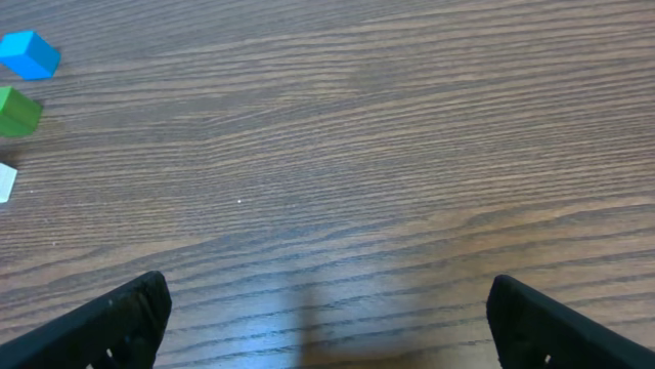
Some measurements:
1. Would it be wrong to say the blue cube seen at (x=28, y=55) is in the left half of the picture?
no
2. If the gripper sweeps from the far left of the camera view to the far right, does it pass the green cube seen at (x=18, y=109) before or after passing its current position?
before
